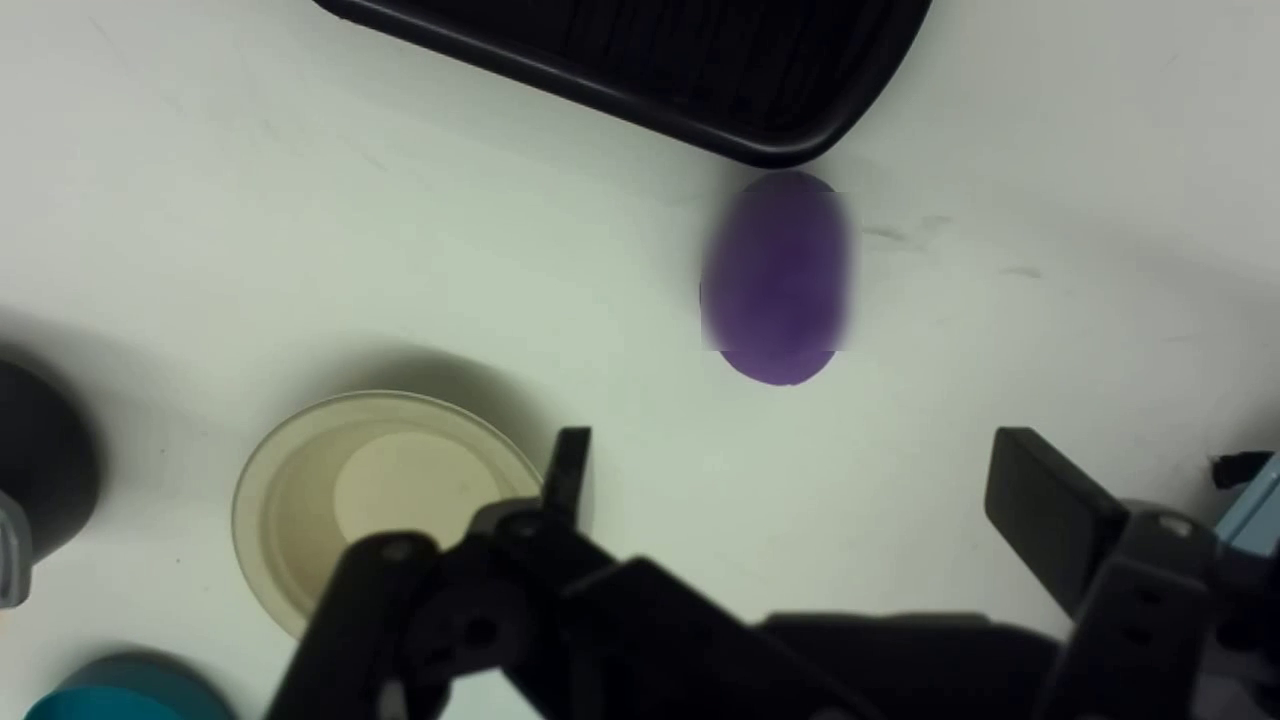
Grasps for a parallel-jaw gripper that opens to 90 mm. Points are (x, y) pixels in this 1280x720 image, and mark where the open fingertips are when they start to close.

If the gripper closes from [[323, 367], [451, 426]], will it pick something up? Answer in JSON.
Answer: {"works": false, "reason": "finger_hits_object"}

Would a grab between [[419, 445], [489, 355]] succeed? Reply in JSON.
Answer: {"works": true}

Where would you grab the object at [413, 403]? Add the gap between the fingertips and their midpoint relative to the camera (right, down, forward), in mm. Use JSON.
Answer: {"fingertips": [[277, 378], [387, 463]], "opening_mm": 66, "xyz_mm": [-152, 29, 360]}

